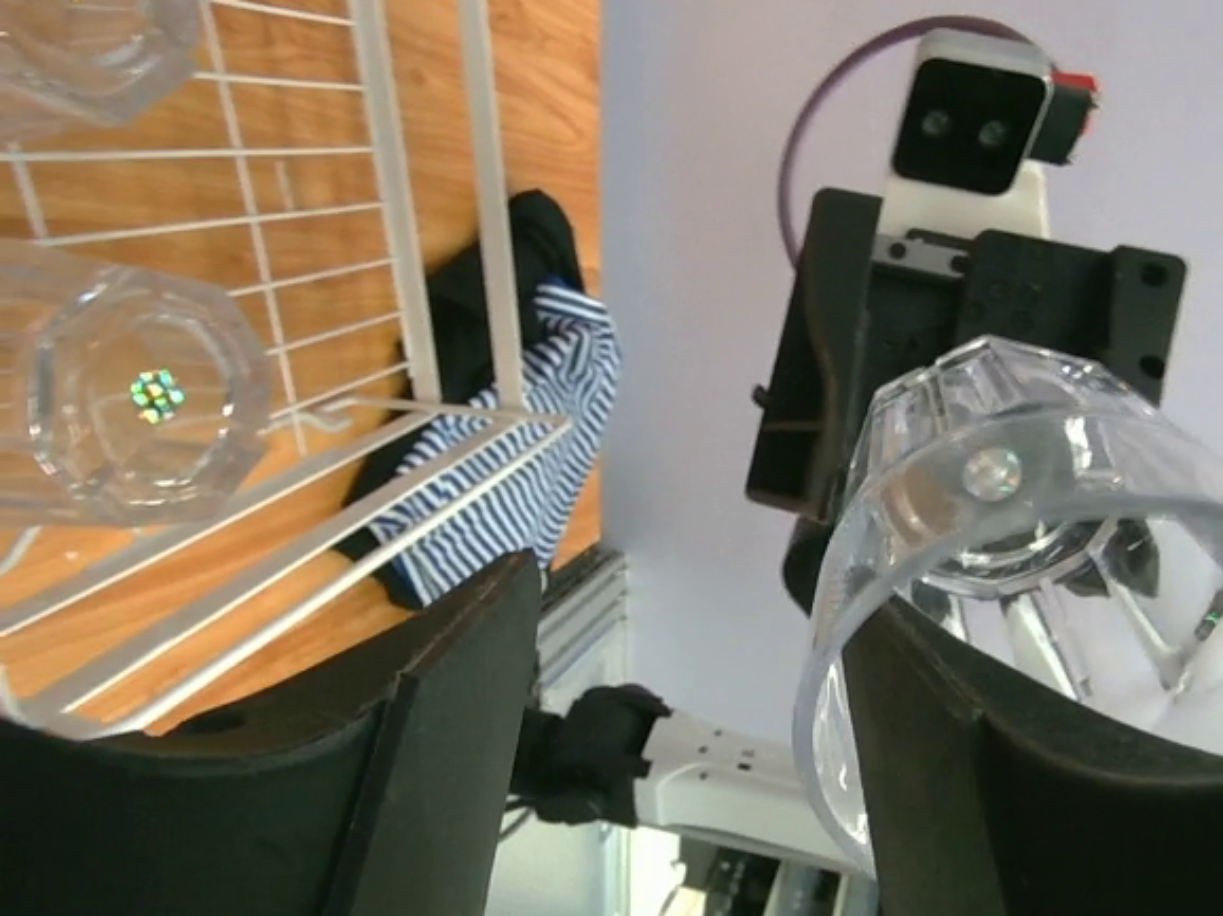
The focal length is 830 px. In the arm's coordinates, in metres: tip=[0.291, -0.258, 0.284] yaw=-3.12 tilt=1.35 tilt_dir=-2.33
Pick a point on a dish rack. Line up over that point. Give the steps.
Dish rack: at (53, 709)
Going straight down, the gripper lands at: (99, 518)
Error right in the image ≈ 0.000 m
Error up in the image ≈ -0.050 m
Image right, in the arm's axes = (cos(yaw), sin(yaw)) = (cos(-3.12), sin(-3.12)) = (-1.000, -0.022)
Image up, in the arm's axes = (-sin(yaw), cos(yaw)) = (0.022, -1.000)
Move = error right × image right + error up × image up = 0.000 × (-1.000, -0.022) + (-0.050) × (0.022, -1.000) = (-0.001, 0.050) m
New position = tip + move = (0.291, -0.258) + (-0.001, 0.050) = (0.290, -0.208) m
Length of the move = √((-0.001)² + 0.050²) = 0.050 m
Already lined up (within 0.02 m)? 0.050 ≥ 0.02, so no
